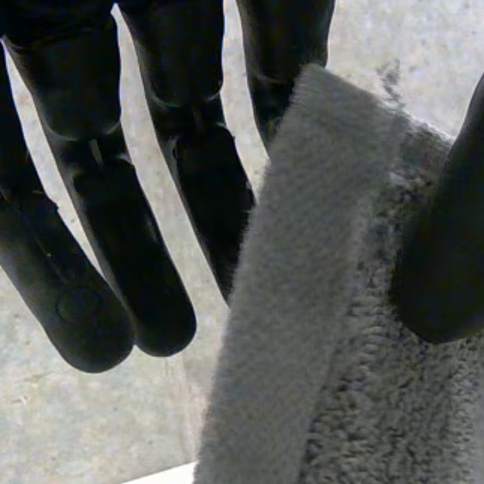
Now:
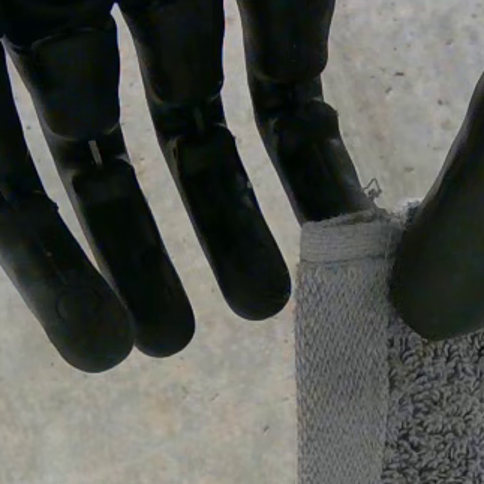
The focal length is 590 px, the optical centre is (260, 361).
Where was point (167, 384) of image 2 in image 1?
out of view
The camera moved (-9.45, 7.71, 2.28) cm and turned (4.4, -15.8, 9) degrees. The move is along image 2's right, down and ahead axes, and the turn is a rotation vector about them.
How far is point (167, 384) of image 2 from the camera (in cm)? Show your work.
Same point in image 1: out of view, so can't triangulate
Estimated depth ~ 62.8 cm
